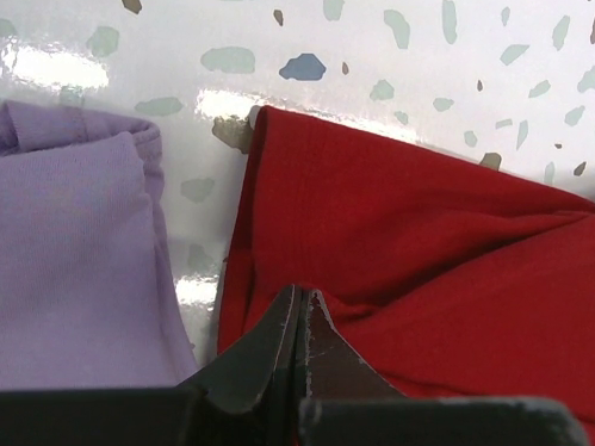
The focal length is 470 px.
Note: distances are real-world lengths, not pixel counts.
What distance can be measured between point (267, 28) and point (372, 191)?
0.268ft

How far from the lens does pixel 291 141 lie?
0.628ft

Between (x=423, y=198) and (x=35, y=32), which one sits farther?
(x=423, y=198)

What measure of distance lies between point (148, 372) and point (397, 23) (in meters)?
0.17

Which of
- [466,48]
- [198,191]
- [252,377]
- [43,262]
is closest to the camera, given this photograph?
[252,377]

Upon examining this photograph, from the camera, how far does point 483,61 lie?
218mm

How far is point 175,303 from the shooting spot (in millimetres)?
180

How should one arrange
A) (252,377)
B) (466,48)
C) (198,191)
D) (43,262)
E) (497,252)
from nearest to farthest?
(252,377) < (43,262) < (198,191) < (466,48) < (497,252)

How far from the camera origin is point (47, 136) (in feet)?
0.51

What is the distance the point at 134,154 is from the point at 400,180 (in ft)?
0.38

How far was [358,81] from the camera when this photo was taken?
20.1cm

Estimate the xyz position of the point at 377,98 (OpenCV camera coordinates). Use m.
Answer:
(0.036, -0.056, 0.205)

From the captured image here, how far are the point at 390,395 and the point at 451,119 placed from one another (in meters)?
0.17

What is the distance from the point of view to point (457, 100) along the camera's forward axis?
21.9cm

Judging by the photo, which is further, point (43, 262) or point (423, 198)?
point (423, 198)

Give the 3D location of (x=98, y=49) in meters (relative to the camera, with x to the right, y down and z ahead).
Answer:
(-0.070, -0.061, 0.168)

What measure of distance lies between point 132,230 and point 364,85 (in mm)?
114

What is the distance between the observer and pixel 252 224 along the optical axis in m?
0.20

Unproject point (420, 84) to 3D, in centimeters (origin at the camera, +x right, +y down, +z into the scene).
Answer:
(5.7, -6.4, 21.1)

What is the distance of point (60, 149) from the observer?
0.14 metres

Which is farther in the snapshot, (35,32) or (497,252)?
(497,252)

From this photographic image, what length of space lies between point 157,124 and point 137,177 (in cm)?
3.7

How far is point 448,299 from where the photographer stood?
23.8 cm
